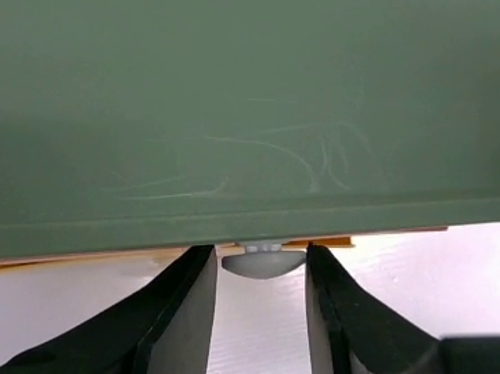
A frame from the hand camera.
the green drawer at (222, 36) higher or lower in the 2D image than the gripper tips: Higher.
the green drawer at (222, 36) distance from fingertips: 6 centimetres.
